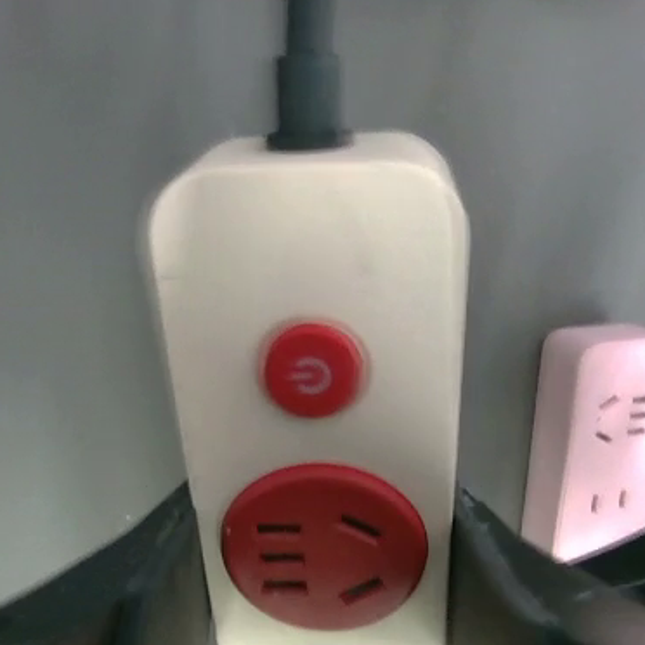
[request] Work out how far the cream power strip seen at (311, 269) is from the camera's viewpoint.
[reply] 9.0 centimetres.
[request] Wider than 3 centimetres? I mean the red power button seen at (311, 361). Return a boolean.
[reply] False
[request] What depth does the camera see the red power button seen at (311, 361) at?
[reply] 9.5 centimetres.
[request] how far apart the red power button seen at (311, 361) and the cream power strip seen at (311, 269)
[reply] 1.3 centimetres.
